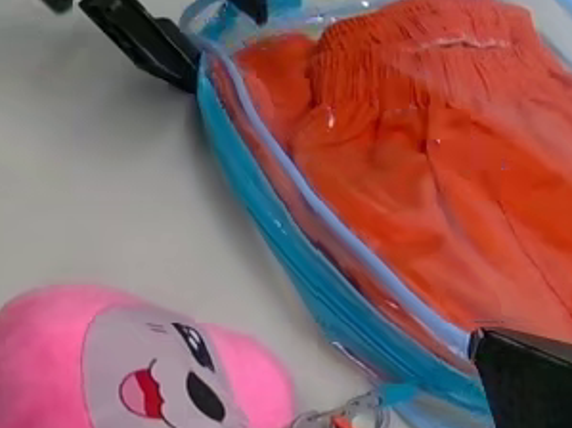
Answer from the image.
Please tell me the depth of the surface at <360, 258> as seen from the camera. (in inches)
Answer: 9.3 inches
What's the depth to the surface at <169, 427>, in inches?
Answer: 6.1 inches
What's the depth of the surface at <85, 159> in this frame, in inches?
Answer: 11.7 inches
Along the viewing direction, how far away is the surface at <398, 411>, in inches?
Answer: 8.8 inches
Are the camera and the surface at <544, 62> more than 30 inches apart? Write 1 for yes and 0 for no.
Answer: 0
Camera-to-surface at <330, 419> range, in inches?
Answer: 8.6 inches
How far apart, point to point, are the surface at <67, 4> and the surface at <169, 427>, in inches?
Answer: 7.4 inches
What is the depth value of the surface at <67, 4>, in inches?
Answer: 11.2 inches
